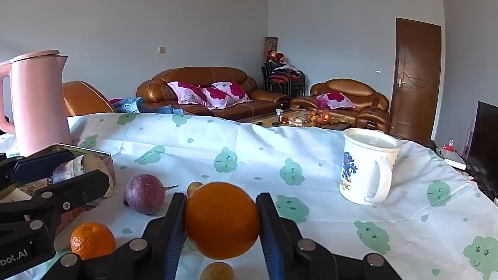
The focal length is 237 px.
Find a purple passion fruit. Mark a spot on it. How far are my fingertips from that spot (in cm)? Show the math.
Where the fingertips would meet: at (221, 203), depth ≈ 12.9 cm
Purple passion fruit: at (144, 194), depth ≈ 26.1 cm
Forward = object depth − fingertip depth = 26.1 − 12.9 = 13.2 cm
Right of the fingertips ≈ -8.9 cm
Down from the fingertips ≈ 2.9 cm
Distance = √(forward² + right² + down²) = √(13.2² + (-8.9)² + 2.9²) = 16.2 cm
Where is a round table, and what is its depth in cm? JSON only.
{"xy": [409, 239], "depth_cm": 20.5}
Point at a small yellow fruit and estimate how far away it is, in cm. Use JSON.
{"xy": [216, 275], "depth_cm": 17.3}
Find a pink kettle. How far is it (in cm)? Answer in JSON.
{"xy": [36, 101], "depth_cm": 37.0}
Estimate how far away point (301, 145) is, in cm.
42.3
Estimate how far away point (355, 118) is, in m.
2.779
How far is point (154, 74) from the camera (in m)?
2.893
